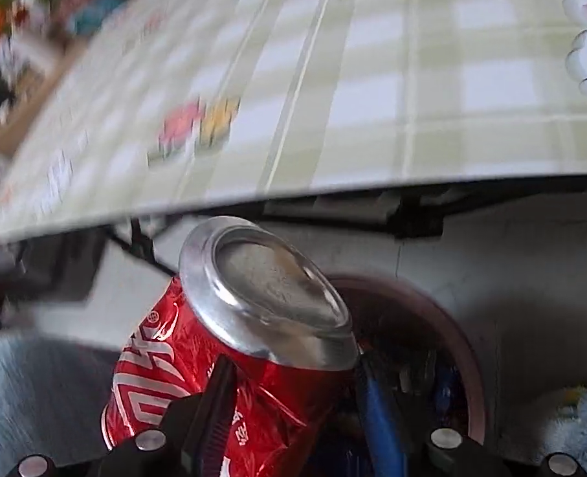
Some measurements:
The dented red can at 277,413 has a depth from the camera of 10.6 centimetres.
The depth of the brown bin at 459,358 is 24.9 centimetres.
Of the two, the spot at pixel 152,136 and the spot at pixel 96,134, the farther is the spot at pixel 96,134.
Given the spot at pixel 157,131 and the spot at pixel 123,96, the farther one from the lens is the spot at pixel 123,96.
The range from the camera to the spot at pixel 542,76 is 14.0 centimetres.
